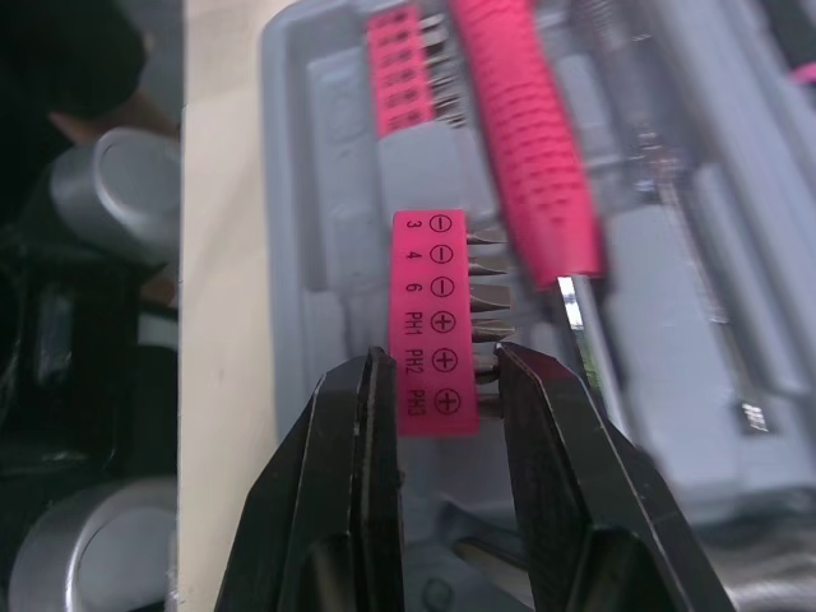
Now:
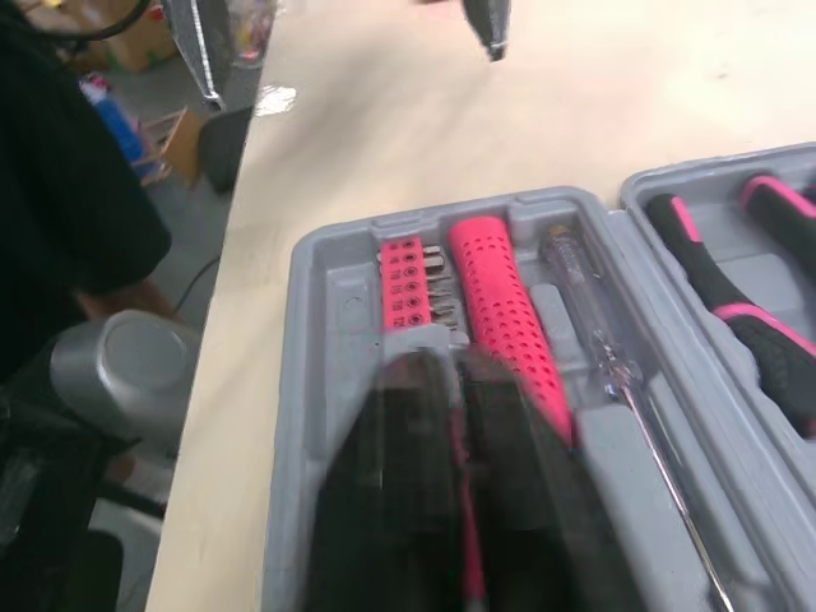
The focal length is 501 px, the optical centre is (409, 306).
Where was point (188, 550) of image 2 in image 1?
[207, 379]
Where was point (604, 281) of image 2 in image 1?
[651, 44]
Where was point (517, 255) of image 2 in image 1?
[538, 19]
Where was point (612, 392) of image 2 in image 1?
[650, 189]
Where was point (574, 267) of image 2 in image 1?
[608, 29]
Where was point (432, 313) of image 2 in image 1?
[433, 107]
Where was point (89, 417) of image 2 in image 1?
[107, 247]
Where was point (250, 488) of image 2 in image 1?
[257, 318]
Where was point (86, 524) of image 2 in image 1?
[134, 342]
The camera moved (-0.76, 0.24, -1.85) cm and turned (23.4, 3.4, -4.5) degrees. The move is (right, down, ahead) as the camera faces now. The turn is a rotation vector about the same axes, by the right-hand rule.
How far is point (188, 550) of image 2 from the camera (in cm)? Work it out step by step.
Match in image 1: (207, 379)
Lens distortion: small
Without the rotation = (207, 379) rotated by (-23.4, -3.4, 4.5) degrees = (121, 599)
Disparity in x = 121 - 188 = -67 px
Pixels from centre = 121 - 409 = -288 px
Depth = (focal length * move right - pixels from centre * move ahead) / disparity = (501 * (-0.76) - (-288) * (-1.85)) / (-67) = (-380.76 - 532.8) / (-67) = -913.56 / (-67) = 13.6 cm
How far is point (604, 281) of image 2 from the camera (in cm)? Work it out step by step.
Match in image 1: (651, 44)
Lens distortion: small
Without the rotation = (651, 44) rotated by (-23.4, -3.4, 4.5) degrees = (602, 288)
Disparity in y = 288 - 281 = 7 px, too small to triangulate
Depth: about 16.8 cm
